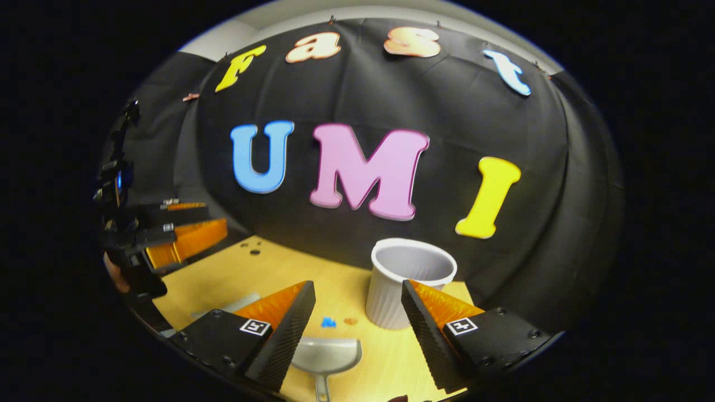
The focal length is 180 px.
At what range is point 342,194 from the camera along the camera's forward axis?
1.786ft

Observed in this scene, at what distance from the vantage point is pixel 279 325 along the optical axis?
0.227 ft

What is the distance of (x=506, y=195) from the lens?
402mm

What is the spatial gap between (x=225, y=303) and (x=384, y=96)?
849 millimetres

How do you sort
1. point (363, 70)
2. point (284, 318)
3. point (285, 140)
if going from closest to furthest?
point (284, 318)
point (363, 70)
point (285, 140)

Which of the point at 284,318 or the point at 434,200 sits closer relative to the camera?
the point at 284,318

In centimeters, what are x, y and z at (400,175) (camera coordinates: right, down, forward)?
(11.4, -9.2, 47.2)

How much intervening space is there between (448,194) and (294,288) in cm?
46.8

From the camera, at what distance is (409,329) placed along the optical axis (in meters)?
0.388

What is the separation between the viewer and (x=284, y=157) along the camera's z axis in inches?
21.12

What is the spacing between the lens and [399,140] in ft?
1.431

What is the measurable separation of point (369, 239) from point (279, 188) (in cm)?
37.8

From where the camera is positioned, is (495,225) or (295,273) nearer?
(495,225)

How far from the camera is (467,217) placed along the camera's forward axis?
1.526ft

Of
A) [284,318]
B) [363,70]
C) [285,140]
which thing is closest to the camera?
[284,318]

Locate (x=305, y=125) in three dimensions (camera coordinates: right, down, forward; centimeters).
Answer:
(-16.1, -27.6, 47.9)

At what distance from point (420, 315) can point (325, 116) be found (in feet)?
1.771

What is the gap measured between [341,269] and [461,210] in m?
0.543

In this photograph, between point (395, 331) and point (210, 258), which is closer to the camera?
point (395, 331)

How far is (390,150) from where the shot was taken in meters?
0.452

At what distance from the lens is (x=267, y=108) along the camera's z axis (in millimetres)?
473

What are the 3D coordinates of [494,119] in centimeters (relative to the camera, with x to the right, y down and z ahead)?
(38.2, -27.4, 33.6)

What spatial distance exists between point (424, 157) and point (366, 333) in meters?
0.575
